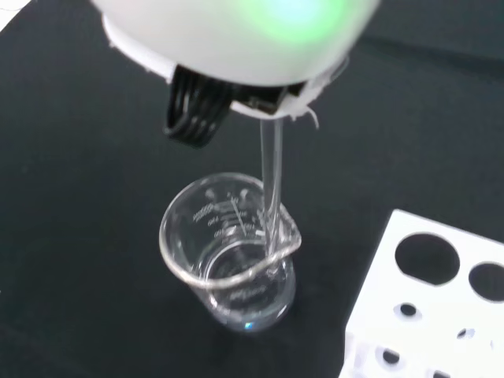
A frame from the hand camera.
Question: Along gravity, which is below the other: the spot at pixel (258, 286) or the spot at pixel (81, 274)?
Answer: the spot at pixel (81, 274)

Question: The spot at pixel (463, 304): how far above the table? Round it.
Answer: approximately 3 inches

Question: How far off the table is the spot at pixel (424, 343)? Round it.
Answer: approximately 3 inches

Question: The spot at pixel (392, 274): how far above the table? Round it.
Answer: approximately 3 inches

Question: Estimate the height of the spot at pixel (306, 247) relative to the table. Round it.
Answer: approximately 0 inches

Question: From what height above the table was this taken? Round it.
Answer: approximately 13 inches

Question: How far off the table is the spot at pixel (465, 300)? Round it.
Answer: approximately 3 inches

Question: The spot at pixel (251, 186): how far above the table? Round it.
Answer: approximately 4 inches

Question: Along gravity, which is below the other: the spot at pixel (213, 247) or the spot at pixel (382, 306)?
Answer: the spot at pixel (213, 247)

